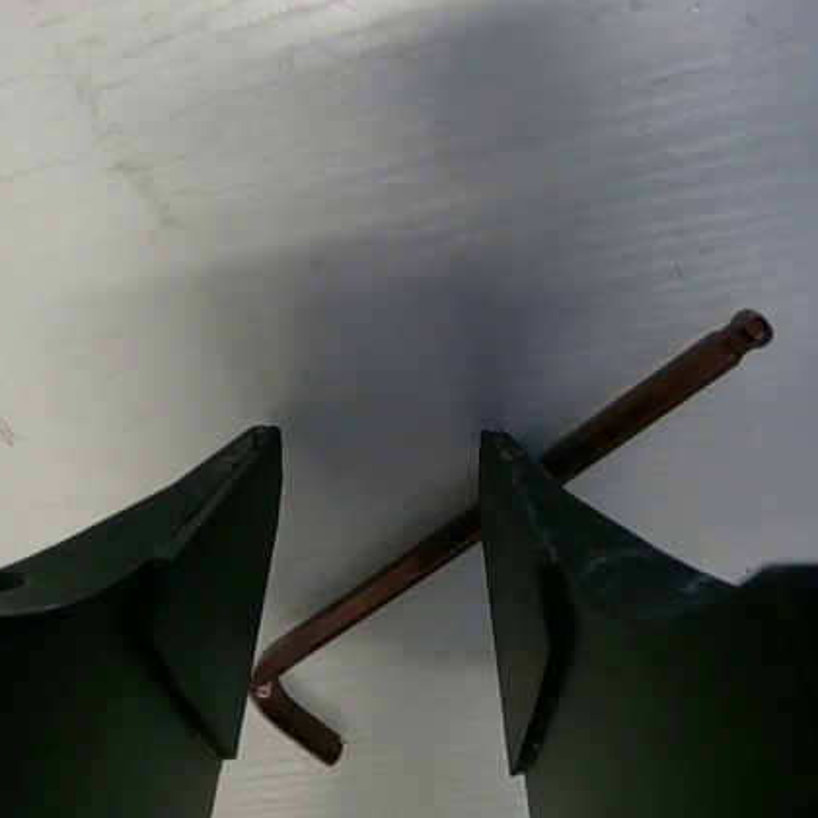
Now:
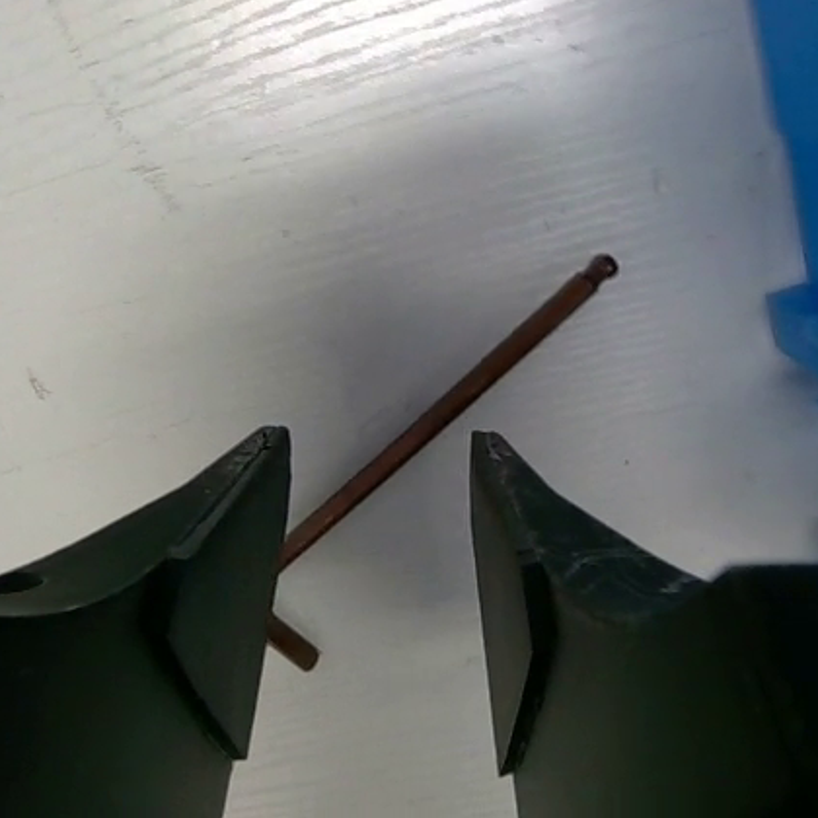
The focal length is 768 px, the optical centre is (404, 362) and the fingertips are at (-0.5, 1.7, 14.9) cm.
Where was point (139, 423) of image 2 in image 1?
[128, 480]
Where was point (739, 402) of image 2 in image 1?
out of view
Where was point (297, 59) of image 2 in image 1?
[339, 23]
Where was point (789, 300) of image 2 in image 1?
out of view
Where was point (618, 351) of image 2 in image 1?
[759, 438]
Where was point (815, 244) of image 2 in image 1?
out of view
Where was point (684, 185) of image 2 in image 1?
out of view
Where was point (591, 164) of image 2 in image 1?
[753, 189]
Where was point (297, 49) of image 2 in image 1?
[340, 8]
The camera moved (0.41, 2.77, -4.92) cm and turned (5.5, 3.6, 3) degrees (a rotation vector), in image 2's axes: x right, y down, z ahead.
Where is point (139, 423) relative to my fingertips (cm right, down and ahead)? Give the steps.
Same point in image 1: (128, 480)
Lens distortion: small
With the camera's turn undone = (128, 480) rotated by (-5.5, -3.6, -3) degrees = (75, 577)
Shift in y = 577 - 423 = 154 px
Pixels from centre = 577 - 362 = 215 px
Depth = (focal length * move down - pixels from centre * move ahead) / shift = (768 * 2.77 - 215 * (-4.92)) / 154 = (2127.36 - (-1057.8)) / 154 = 3185.16 / 154 = 20.7 cm
Right of the camera = (x - centre x) * depth / focal length = (139 - 404) * 20.7 / 768 = -7.1 cm
Down from the camera = (y - centre y) * depth / focal length = (423 - 362) * 20.7 / 768 = 1.6 cm
Offset = (right, down, depth) - fingertips = (-7.1, 1.6, 20.7) - (-0.5, 1.7, 14.9) = (-6.6, -0.1, 5.8) cm
Between the fingers? no
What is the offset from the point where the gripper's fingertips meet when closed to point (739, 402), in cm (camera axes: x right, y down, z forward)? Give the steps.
Same point in image 1: out of view, so can't triangulate
Depth by eye: about 19.9 cm
Right of the camera = (x - centre x) * depth / focal length = (739 - 404) * 19.9 / 768 = 8.7 cm
Down from the camera = (y - centre y) * depth / focal length = (402 - 362) * 19.9 / 768 = 1.0 cm
Offset = (right, down, depth) - fingertips = (8.7, 1.0, 19.9) - (-0.5, 1.7, 14.9) = (9.2, -0.7, 5.0) cm
Between the fingers? no
